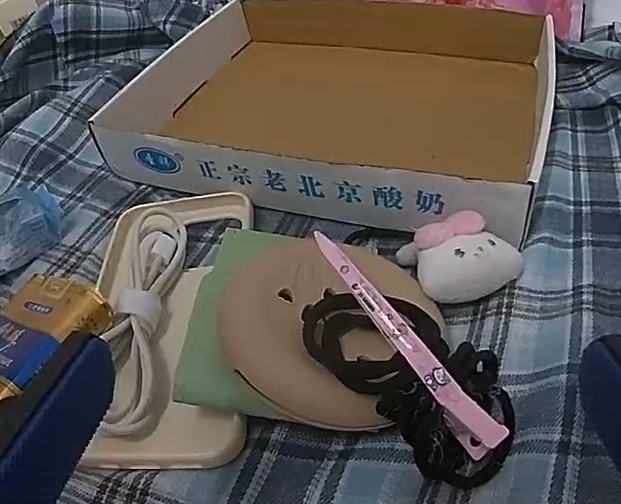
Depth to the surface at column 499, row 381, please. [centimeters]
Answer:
18.6
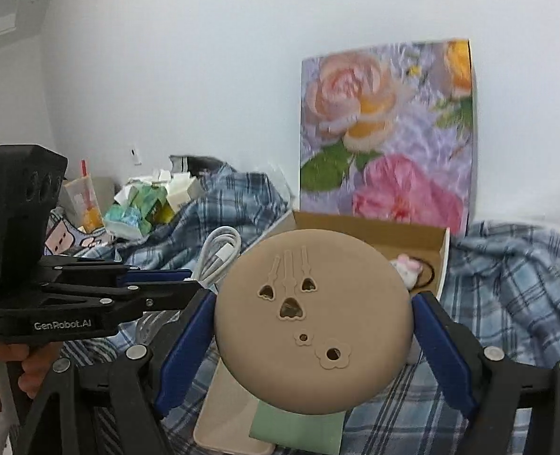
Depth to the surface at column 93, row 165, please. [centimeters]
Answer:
145.5
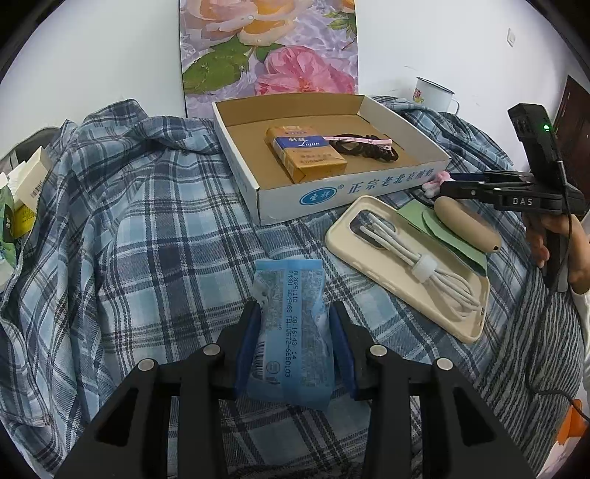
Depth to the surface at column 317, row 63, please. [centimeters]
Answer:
27.8
